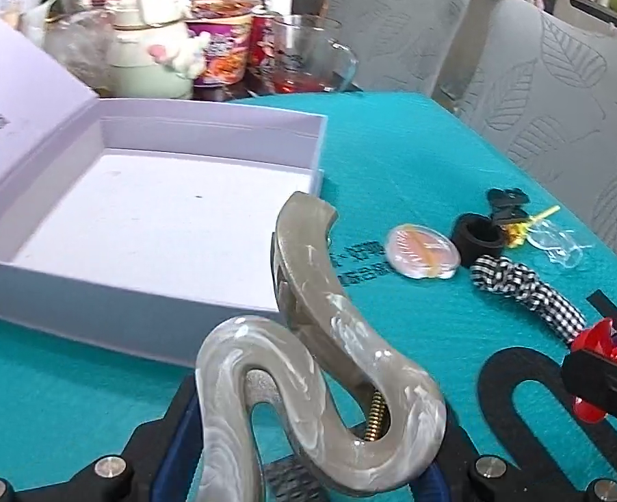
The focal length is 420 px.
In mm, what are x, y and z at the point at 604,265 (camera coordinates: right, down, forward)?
(277, 9, 323)

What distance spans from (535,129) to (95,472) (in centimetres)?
62.8

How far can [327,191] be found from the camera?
14.27 inches

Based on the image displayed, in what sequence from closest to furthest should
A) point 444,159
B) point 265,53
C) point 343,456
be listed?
point 343,456 < point 444,159 < point 265,53

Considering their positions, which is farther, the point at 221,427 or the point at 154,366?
the point at 154,366

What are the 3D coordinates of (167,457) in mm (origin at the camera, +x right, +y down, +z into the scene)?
(-30, 44, 78)

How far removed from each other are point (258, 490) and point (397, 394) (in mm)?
38

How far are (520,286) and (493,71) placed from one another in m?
0.441

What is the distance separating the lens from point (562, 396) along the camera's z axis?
224 mm

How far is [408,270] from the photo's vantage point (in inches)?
11.26

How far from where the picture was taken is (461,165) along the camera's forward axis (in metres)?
0.421

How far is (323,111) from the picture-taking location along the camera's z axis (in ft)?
1.536

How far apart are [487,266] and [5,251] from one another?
348 mm

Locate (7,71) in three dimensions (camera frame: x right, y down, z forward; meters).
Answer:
(-0.262, -0.164, 0.275)

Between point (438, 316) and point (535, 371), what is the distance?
7.7 centimetres

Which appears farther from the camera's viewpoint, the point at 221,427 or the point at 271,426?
the point at 271,426

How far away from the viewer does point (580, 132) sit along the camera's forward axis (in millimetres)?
477

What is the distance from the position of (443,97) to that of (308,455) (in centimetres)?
216.3

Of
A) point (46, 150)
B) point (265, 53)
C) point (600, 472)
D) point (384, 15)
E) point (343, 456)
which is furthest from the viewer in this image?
point (384, 15)

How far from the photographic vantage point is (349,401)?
8.45 inches

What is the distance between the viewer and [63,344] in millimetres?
219

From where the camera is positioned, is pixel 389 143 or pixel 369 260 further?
pixel 389 143

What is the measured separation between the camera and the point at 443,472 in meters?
0.076
